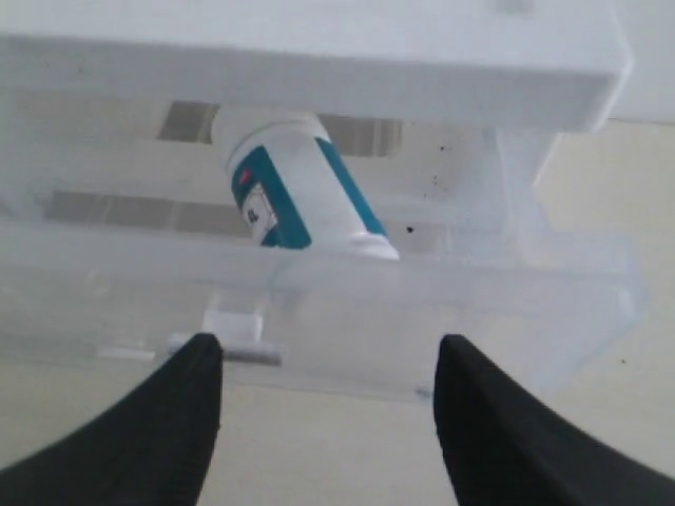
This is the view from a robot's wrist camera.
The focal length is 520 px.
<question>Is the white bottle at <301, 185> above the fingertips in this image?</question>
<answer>yes</answer>
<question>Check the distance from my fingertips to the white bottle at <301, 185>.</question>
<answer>80 mm</answer>
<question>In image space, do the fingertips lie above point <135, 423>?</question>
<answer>yes</answer>
